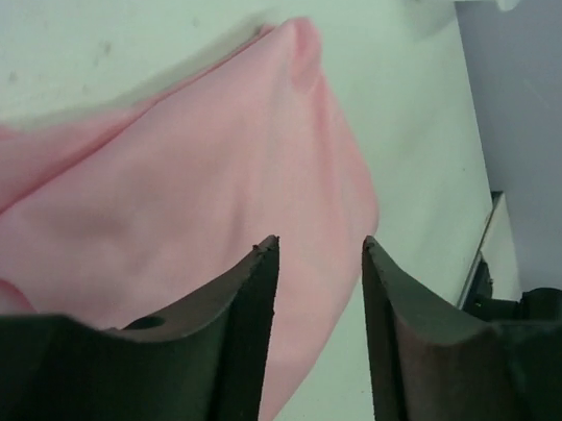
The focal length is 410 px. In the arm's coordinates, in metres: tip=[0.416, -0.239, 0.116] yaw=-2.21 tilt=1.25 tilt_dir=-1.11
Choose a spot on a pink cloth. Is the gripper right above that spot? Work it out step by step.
Pink cloth: pixel (128, 205)
Going straight down, the gripper lands at: (187, 262)
Offset right in the image ≈ -0.032 m
Offset up in the image ≈ 0.023 m
Image right, in the arm's axes = (cos(yaw), sin(yaw)) = (cos(-2.21), sin(-2.21)) = (-0.597, -0.803)
Image up, in the arm's axes = (-sin(yaw), cos(yaw)) = (0.803, -0.597)
Move = offset right × image right + offset up × image up = -0.032 × (-0.597, -0.803) + 0.023 × (0.803, -0.597) = (0.038, 0.012) m
New position = tip + move = (0.416, -0.239) + (0.038, 0.012) = (0.454, -0.227) m
Distance to move = √(0.038² + 0.012²) = 0.040 m
Lined up (within 0.02 m)? 0.040 ≥ 0.02, so no
